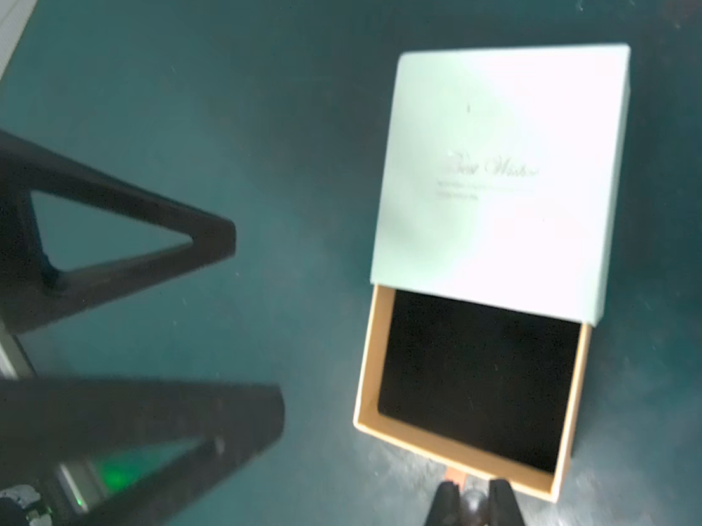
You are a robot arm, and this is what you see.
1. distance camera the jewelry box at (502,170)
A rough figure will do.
0.15 m or so.
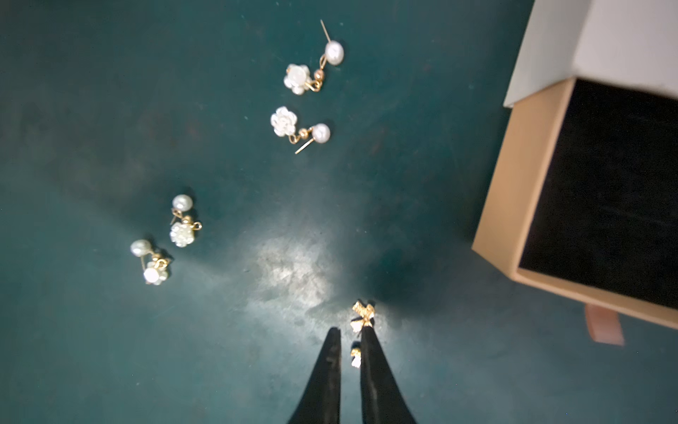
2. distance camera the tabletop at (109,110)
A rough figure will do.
0.13 m or so.
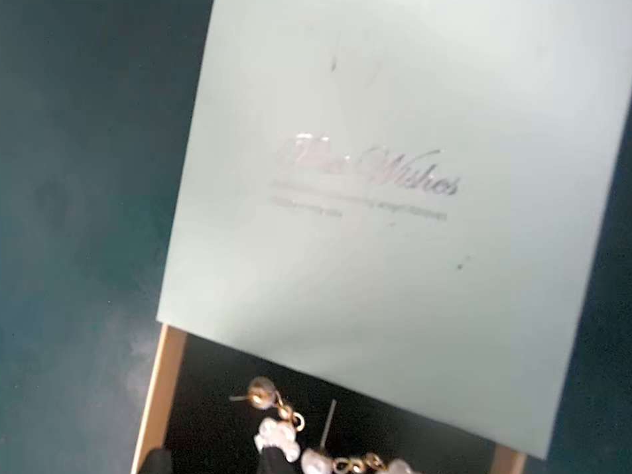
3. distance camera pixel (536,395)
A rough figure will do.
0.11 m or so.
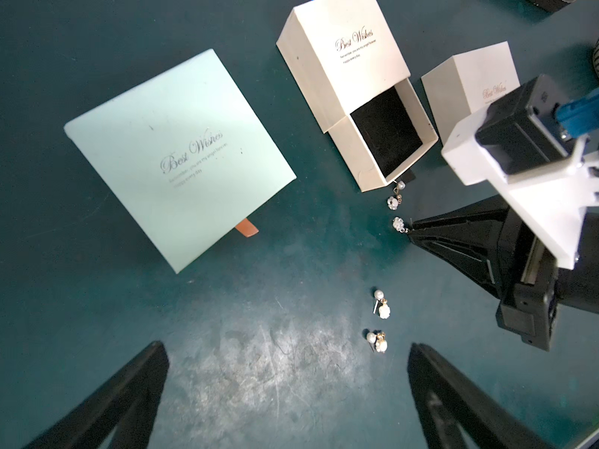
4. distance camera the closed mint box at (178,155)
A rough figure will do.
0.13 m or so.
